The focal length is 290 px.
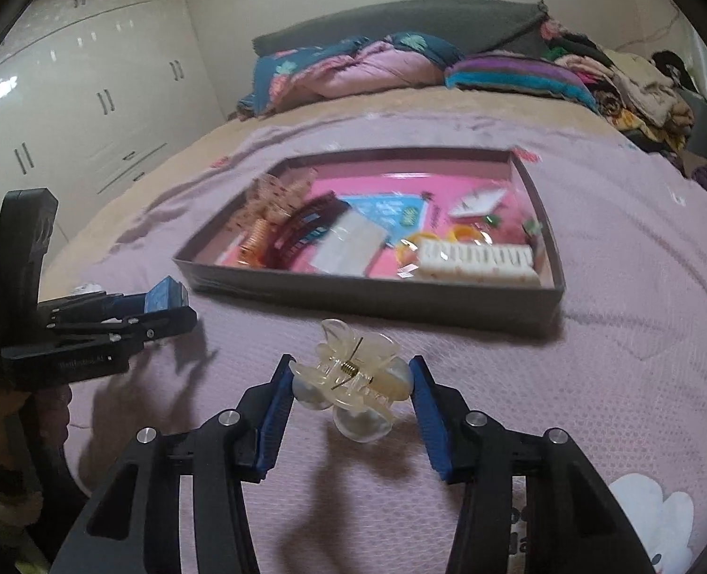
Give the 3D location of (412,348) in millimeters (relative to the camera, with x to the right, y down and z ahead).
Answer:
(34, 35, 161)

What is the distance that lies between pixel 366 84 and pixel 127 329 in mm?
1284

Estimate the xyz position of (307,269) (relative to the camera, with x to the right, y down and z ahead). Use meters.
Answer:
(-0.038, -0.014, 0.233)

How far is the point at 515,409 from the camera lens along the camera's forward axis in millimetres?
121

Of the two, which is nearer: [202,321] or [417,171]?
[202,321]

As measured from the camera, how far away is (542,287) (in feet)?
0.413

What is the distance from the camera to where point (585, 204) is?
0.713 feet

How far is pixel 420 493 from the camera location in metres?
0.106

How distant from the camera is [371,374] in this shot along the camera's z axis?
0.323ft

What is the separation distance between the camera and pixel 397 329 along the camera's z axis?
0.173 meters

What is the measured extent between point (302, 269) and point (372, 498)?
0.579ft

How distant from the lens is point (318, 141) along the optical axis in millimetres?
491

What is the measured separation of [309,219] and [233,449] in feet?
0.700

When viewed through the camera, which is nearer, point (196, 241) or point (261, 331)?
point (261, 331)

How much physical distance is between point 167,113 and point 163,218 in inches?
92.26

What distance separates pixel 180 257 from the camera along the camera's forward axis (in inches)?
9.29

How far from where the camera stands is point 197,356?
0.192 meters

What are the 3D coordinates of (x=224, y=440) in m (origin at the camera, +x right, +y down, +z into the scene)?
(-0.035, 0.041, 0.064)

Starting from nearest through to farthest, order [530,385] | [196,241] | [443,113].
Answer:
[530,385]
[196,241]
[443,113]

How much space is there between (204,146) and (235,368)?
3.971 feet

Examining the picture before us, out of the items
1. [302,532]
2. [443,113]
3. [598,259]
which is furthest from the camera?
[443,113]

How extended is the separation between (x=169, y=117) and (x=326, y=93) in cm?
175.7

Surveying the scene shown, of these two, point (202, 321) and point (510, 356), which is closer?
point (510, 356)
